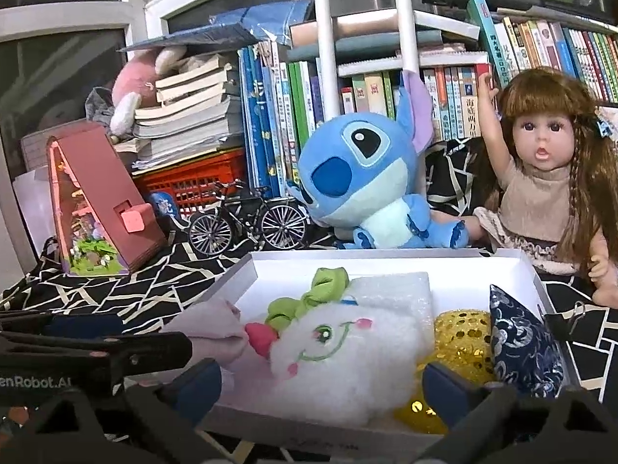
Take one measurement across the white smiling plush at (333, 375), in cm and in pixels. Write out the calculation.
Real span ≈ 7.0 cm
Opposite edges: (327, 423), (343, 304)
Span in pixels = √((343 - 327)² + (423 - 304)²) = 120 px
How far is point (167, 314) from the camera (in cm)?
38.1
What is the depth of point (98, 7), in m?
0.554
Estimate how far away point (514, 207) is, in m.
0.356
